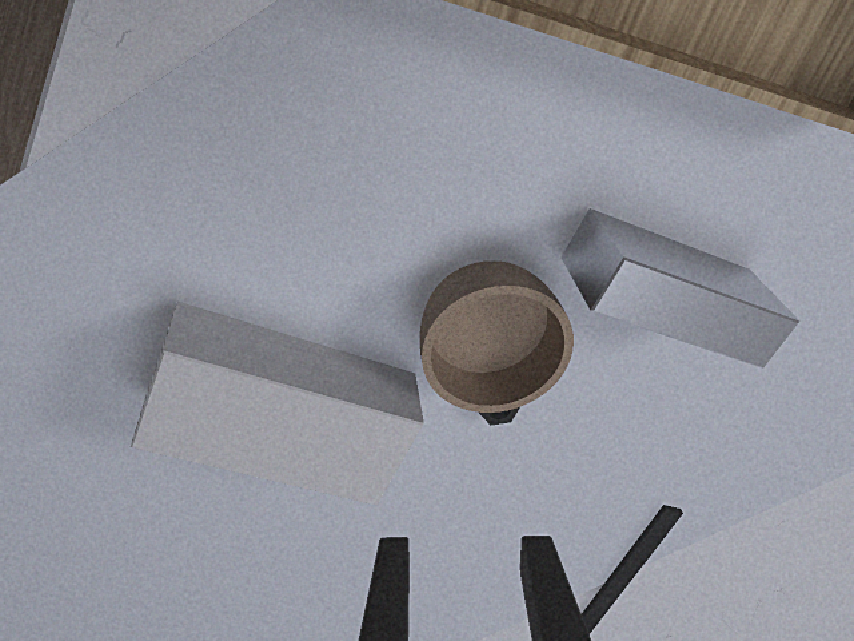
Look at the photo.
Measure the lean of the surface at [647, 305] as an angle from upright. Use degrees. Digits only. 90
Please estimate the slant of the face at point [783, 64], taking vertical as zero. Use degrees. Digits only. 90
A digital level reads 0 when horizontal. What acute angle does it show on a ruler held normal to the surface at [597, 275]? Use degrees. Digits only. 0
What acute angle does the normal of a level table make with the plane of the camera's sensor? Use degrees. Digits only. 57
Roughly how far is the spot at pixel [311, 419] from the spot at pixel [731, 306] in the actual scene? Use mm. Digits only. 160
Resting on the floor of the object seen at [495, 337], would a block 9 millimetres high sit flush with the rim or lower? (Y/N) Y.
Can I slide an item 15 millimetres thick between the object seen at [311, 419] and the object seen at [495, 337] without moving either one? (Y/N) N.
